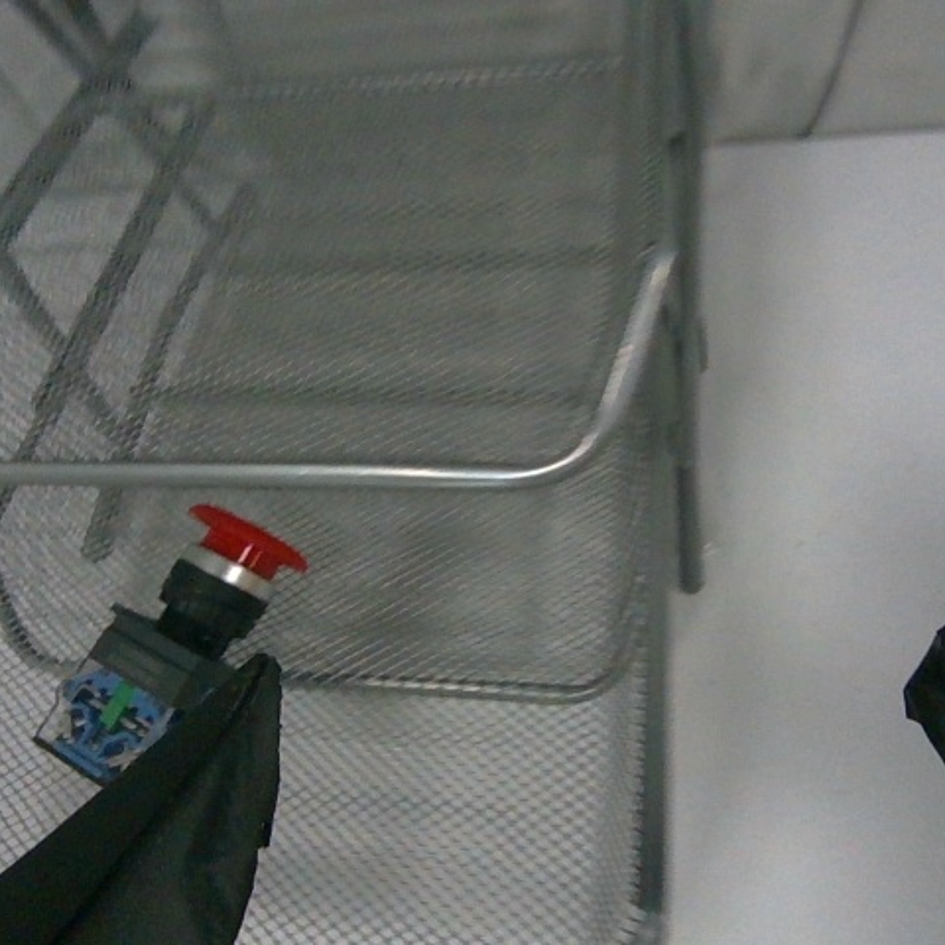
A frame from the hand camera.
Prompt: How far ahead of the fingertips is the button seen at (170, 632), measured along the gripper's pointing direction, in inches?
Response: 4.2 inches

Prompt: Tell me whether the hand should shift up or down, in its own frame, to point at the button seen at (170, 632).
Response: Down

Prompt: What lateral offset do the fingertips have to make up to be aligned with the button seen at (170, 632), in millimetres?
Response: Left 111 millimetres

